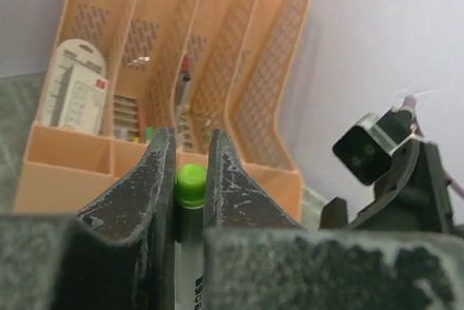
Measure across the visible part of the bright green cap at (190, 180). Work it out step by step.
Real span ≈ 1.1 cm
Edge pixels: (190, 163), (190, 207)
Span in the image = 207 − 163 = 44 px
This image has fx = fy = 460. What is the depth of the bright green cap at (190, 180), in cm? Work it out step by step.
Distance = focal length × real span / span in the image = 460 × 1.1 / 44 = 11.5 cm
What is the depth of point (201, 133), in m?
0.736
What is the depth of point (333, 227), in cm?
30.8
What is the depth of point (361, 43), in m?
0.706
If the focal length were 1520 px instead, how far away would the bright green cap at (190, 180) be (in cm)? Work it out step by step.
Distance = focal length × real span / span in the image = 1520 × 1.1 / 44 = 38.0 cm
